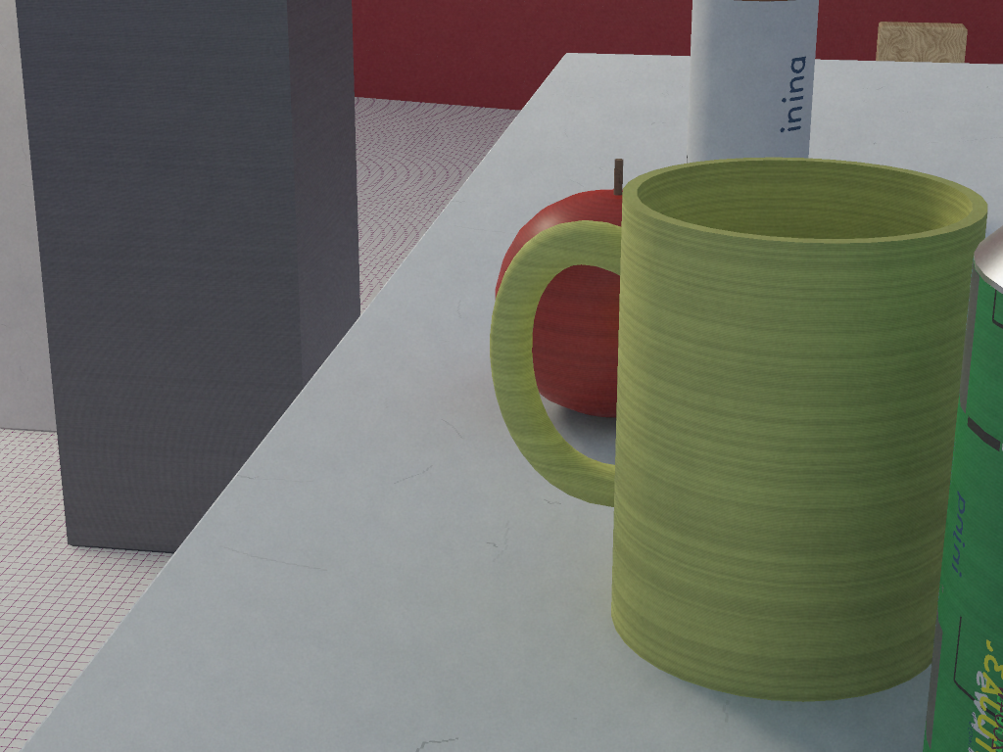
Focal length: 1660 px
camera-to-mug seen at (768,414) distance (cm) = 31.9
range to the spot at (250,451) (cm) = 178.3
closer: the spot at (289,164) or the spot at (867,706) = spot at (867,706)
sensor-to-spot at (672,674) distance (cm) = 34.9
distance from the mug seen at (768,414) to the spot at (289,164) (cm) = 139.1
the spot at (817,627) z distance from camera (cm) = 33.3
